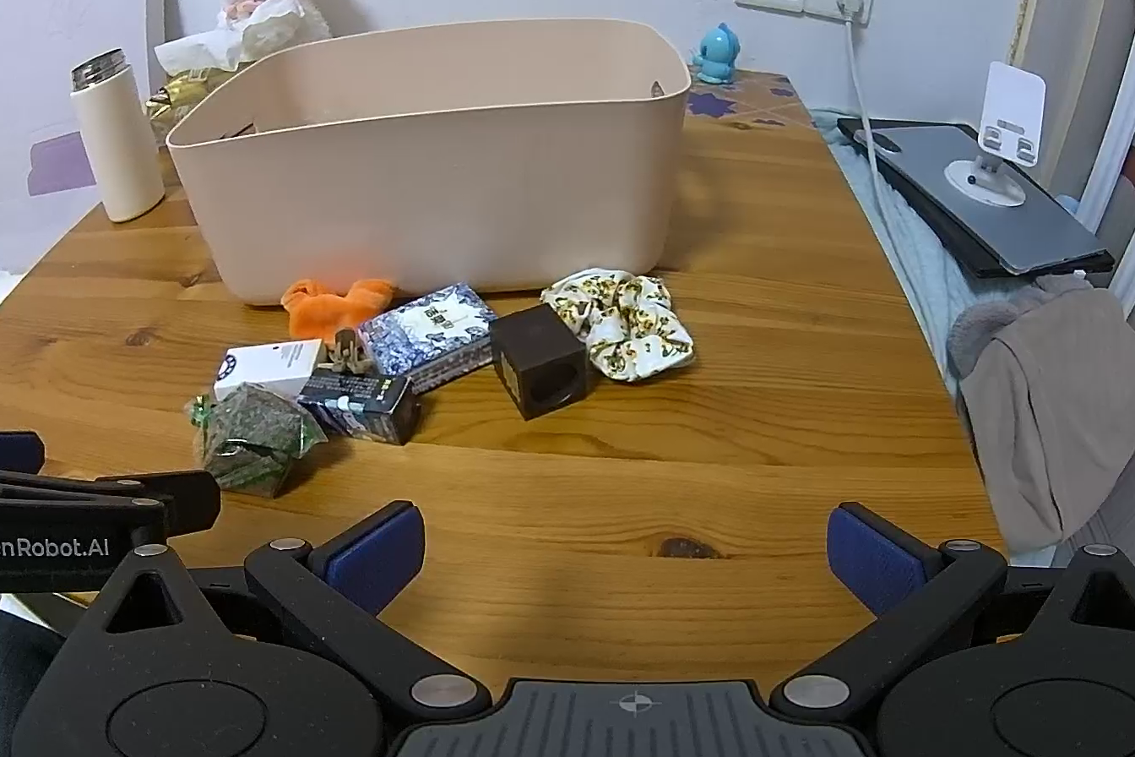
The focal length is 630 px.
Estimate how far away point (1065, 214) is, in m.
0.577
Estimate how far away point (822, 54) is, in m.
0.714
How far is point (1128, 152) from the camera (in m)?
0.531
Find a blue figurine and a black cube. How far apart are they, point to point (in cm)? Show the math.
Blue figurine: pixel (720, 48), depth ≈ 64.5 cm
Black cube: pixel (537, 353), depth ≈ 27.9 cm
Offset across the image ≈ 37.9 cm
Depth offset = 64.5 − 27.9 = 36.6 cm
Total distance = √(offset across the image² + depth offset²) = √(37.9² + 36.6²) = 52.7 cm
